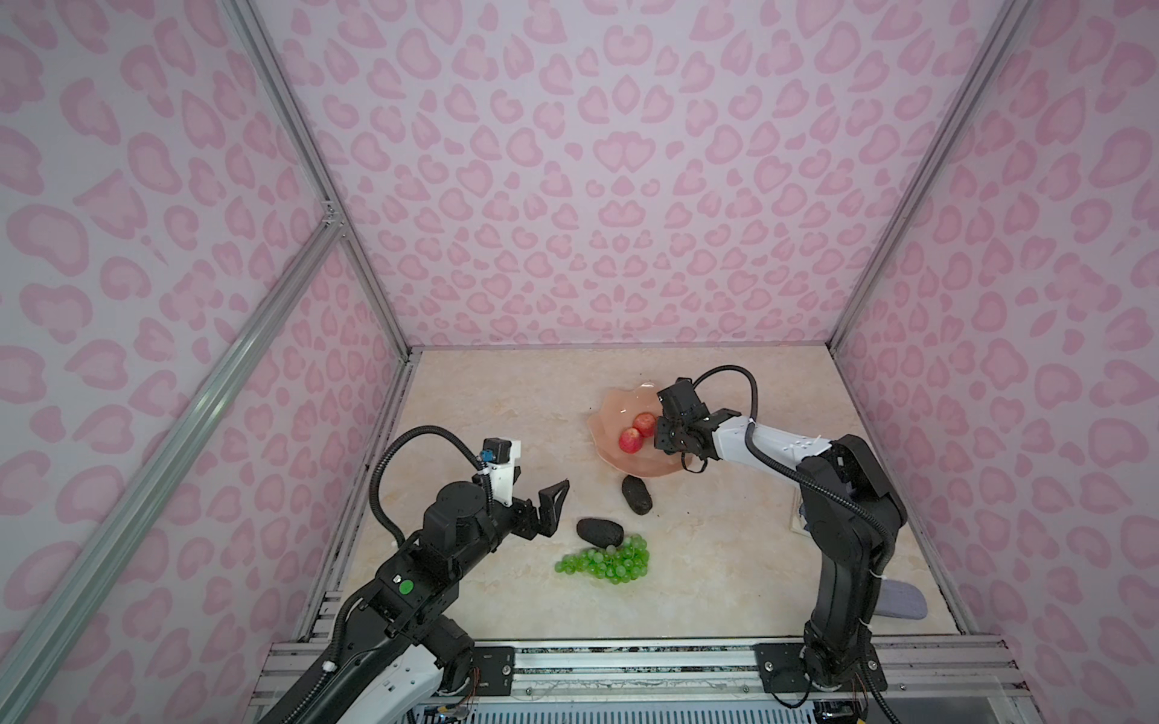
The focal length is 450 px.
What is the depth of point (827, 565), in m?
0.583
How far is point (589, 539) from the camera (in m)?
0.865
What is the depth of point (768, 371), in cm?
118.2
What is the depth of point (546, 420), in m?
1.083
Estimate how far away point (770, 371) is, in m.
1.180
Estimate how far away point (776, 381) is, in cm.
116.7
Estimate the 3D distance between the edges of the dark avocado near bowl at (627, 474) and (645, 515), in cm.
8.9
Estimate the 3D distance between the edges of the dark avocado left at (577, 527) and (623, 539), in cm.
9.4
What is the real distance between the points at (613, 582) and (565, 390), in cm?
48.5
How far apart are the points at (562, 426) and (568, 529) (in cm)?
25.6
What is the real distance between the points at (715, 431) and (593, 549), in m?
0.348
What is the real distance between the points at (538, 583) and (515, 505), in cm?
30.4
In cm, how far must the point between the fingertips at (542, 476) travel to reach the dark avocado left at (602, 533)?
21.2
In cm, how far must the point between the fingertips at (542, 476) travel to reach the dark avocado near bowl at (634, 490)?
25.9
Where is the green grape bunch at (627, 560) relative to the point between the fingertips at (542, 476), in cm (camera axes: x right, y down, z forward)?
14.2, 16.8, 8.7
